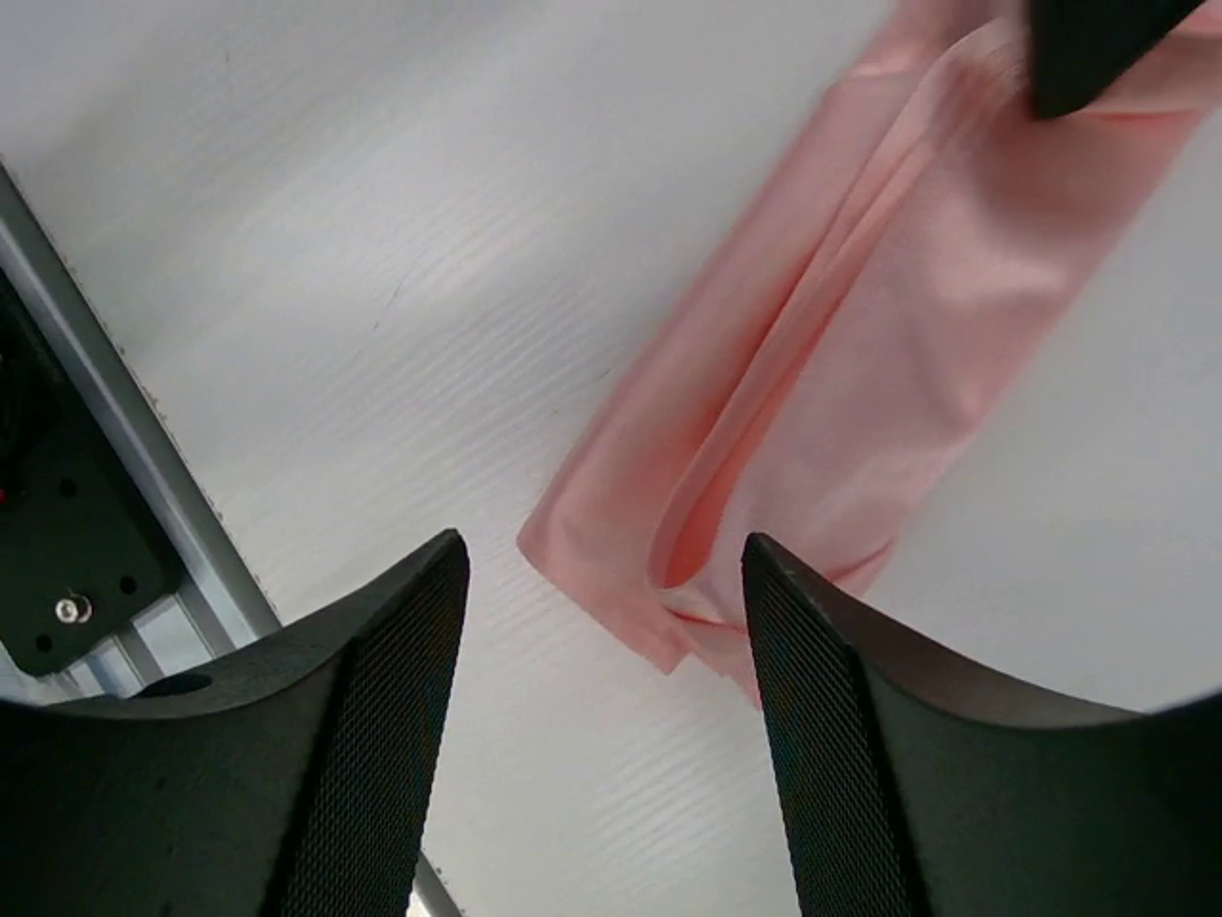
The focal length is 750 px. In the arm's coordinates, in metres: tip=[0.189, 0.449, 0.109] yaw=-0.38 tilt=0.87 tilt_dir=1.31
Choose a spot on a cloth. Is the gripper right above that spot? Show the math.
Cloth: pixel (930, 224)
Where the gripper would land: (642, 511)
Gap right in the picture ≈ 0.085 m
Gap up in the picture ≈ 0.087 m
Picture right, in the arm's axes = (cos(yaw), sin(yaw)) = (cos(-0.38), sin(-0.38)) = (0.929, -0.371)
Picture up, in the arm's axes = (-sin(yaw), cos(yaw)) = (0.371, 0.929)
Move = gap right · picture right + gap up · picture up = 0.085 · (0.929, -0.371) + 0.087 · (0.371, 0.929) = (0.111, 0.049) m
Goal = tip + move = (0.189, 0.449) + (0.111, 0.049) = (0.300, 0.498) m
Distance to move = √(0.111² + 0.049²) = 0.121 m
Lined up (within 0.02 m)? 0.121 ≥ 0.02, so no
